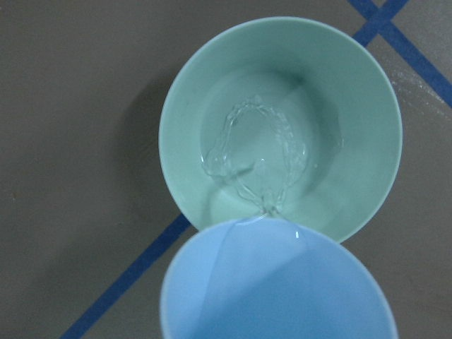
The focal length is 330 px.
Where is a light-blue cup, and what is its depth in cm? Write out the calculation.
Pixel: (264, 278)
Edge pixels: (164, 278), (373, 278)
Size in pixels = 373 - 164 = 209 px
Physical size ≈ 9.2 cm
Distance = focal length * physical size / size in pixels = 330 * 9.2 / 209 = 14.5 cm
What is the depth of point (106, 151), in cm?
20.3
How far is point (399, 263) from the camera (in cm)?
21.2
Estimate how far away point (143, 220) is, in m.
0.21
